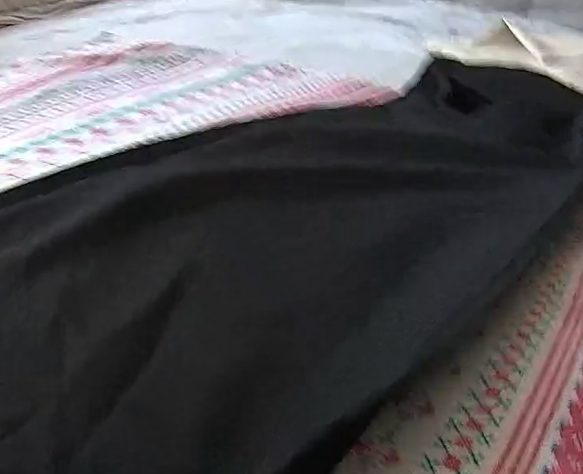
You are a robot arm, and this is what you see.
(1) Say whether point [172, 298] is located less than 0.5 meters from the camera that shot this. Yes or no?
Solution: yes
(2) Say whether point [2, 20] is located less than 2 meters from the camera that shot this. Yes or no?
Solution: yes
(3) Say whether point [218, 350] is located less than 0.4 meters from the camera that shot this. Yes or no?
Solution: yes
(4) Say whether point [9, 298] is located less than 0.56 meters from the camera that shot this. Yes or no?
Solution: yes
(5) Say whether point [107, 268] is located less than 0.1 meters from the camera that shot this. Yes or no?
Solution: no
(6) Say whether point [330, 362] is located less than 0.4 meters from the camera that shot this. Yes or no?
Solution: yes
